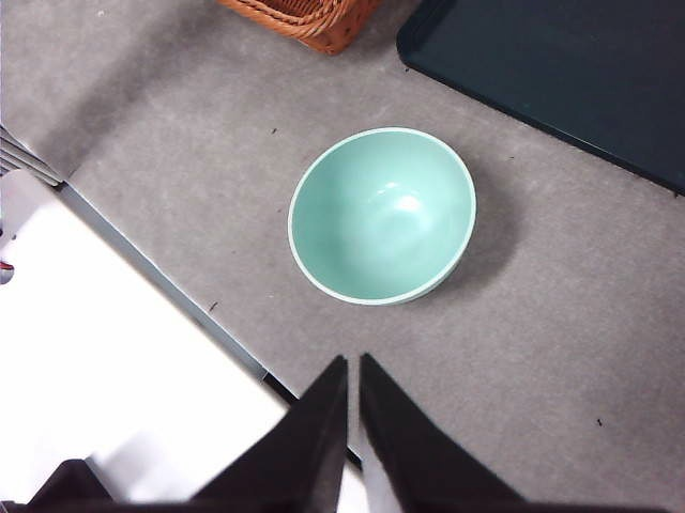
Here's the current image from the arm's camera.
the spot at pixel (160,462) to the spot at pixel (482,473) straight line (metres):
0.338
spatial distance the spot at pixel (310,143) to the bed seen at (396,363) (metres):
Can't see any bed
distance from camera to the spot at pixel (254,342) (metres):
0.359
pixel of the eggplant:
Eggplant not visible
estimated depth of the teal bowl (metres):
0.359
